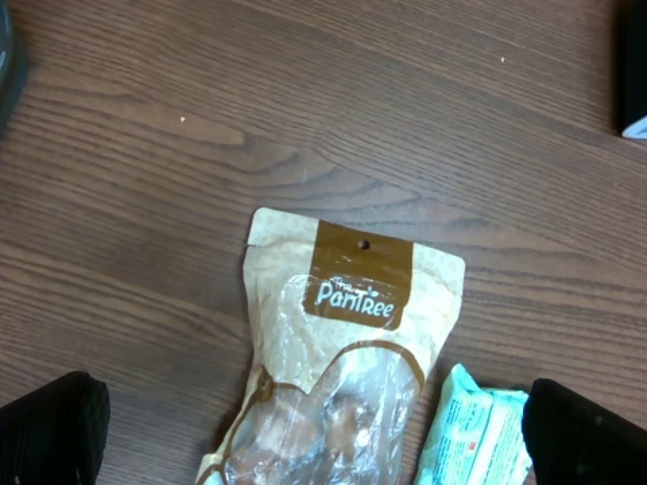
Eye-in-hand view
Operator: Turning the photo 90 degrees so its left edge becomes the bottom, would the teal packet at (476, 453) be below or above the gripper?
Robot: Above
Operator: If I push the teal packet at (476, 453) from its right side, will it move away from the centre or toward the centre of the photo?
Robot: Toward the centre
